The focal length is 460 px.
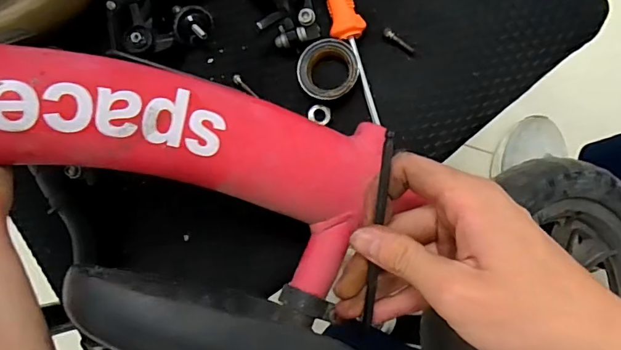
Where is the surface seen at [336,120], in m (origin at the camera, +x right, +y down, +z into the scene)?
(0.019, -0.040, 0.337)

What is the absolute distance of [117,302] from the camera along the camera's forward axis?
0.22 metres

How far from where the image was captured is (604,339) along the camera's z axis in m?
0.18

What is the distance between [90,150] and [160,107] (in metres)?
0.04

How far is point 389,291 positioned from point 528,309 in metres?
0.08

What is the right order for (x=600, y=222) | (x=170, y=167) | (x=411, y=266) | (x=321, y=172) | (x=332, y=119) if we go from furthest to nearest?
(x=600, y=222) → (x=332, y=119) → (x=321, y=172) → (x=170, y=167) → (x=411, y=266)

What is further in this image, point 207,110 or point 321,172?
point 321,172

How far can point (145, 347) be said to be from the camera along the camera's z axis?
0.23 m

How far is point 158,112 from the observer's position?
0.24m

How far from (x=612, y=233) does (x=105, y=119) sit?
40.1cm

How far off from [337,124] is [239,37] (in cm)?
10.5

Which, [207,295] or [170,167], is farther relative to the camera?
[207,295]

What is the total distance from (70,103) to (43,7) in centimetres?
16.7

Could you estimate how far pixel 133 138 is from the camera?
0.24m

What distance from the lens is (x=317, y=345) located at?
238 mm

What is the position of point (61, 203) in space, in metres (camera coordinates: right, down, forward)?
(-0.193, 0.022, 0.355)

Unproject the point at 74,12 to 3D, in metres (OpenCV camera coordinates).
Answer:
(-0.182, -0.125, 0.354)

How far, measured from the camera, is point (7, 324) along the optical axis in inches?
8.18

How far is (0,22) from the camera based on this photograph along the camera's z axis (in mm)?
331

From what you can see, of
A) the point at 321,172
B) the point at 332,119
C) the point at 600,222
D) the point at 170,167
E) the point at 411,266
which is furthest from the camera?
the point at 600,222

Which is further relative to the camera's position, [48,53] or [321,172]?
[321,172]

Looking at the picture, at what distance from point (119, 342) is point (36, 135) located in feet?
0.36

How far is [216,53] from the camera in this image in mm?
361
